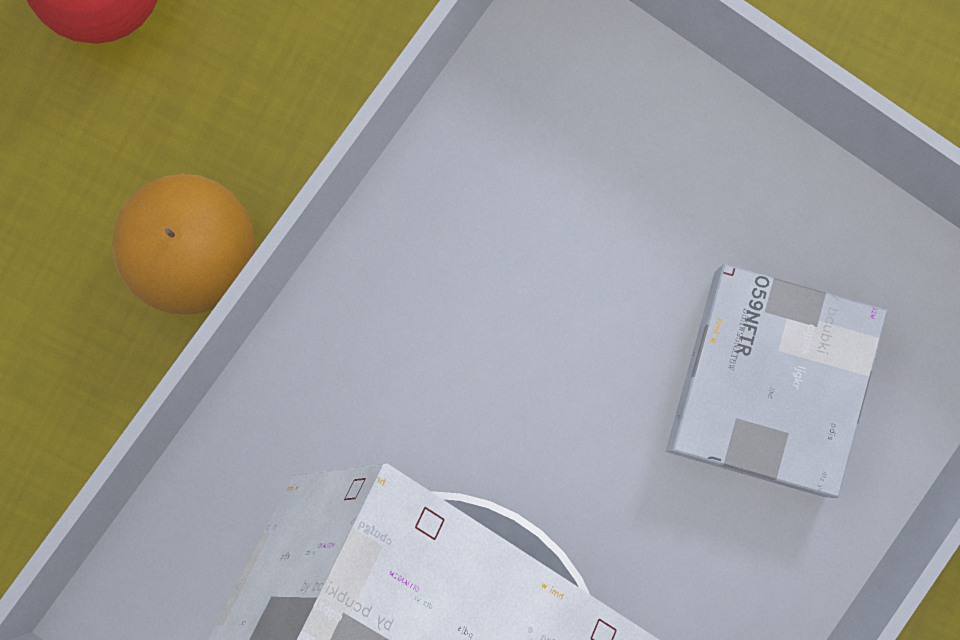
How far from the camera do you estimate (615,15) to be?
746mm

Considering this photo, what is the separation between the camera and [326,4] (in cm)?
75.0

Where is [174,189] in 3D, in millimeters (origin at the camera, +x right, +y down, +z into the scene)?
(-130, -55, 689)

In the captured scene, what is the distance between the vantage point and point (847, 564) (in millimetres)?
721

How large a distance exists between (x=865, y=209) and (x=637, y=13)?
13.7cm

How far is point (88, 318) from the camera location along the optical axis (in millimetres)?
735

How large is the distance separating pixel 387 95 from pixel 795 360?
0.686ft

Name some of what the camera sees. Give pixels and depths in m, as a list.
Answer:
- box (777, 381): 0.701 m

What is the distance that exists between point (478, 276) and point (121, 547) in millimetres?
200

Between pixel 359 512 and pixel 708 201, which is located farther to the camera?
pixel 708 201

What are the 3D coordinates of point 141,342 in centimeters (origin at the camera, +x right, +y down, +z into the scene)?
(-15.3, 1.0, 73.4)

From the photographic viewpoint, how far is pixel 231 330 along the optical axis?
0.69m

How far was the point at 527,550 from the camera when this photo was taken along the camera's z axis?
69.8 centimetres

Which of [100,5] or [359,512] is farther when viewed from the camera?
[100,5]

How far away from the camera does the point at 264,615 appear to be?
564mm

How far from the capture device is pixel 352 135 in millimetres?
667

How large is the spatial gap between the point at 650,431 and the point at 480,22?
202 mm
